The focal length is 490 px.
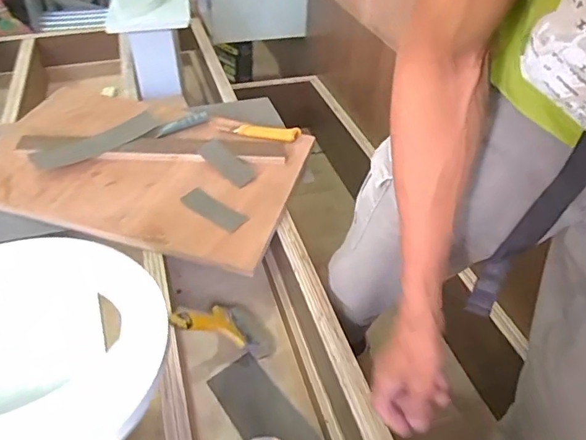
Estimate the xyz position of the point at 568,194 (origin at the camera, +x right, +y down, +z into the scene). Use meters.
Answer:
(0.215, -0.020, 0.387)

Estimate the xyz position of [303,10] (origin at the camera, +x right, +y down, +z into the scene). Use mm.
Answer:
(41, -801, 1865)

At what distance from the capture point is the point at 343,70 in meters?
1.86

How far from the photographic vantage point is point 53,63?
5.397ft

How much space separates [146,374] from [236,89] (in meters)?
1.48

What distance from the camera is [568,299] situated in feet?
1.72

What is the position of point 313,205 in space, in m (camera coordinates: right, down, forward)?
(0.070, -0.048, 1.666)

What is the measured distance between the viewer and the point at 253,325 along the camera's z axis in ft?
2.93

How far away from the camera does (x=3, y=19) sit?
224.8 cm

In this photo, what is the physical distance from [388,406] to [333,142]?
1418mm

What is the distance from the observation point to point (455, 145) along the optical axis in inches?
14.94

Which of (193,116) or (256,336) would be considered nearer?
(256,336)

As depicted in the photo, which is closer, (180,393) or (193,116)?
(180,393)

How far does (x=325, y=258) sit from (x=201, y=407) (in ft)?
2.49

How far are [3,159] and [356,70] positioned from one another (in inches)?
49.48

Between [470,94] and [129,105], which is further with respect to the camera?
[129,105]

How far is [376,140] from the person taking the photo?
59.97 inches

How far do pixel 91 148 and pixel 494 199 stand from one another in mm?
812

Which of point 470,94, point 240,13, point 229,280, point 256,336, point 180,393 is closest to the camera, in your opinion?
point 470,94

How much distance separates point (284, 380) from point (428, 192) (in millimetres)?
555

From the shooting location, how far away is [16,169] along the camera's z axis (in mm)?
966

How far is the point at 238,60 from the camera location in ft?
6.82

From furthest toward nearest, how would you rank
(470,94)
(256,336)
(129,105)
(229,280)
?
(129,105)
(229,280)
(256,336)
(470,94)
